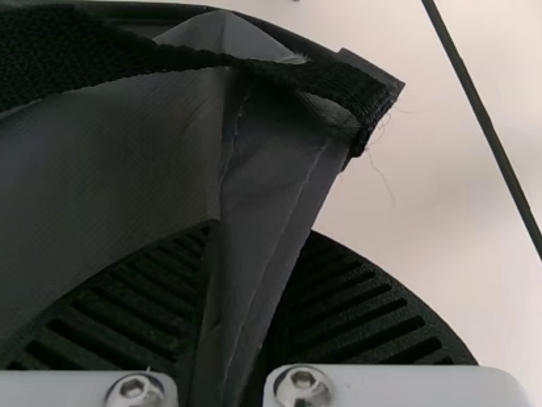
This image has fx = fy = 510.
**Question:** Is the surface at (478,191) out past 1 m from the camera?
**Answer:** no

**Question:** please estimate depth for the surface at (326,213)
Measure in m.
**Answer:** 0.430 m

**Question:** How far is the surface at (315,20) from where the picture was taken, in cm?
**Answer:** 48.7 cm

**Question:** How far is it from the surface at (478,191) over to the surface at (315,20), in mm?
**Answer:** 234 mm

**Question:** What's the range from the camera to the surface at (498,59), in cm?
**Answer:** 57.9 cm

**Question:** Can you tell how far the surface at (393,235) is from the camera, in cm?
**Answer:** 45.4 cm

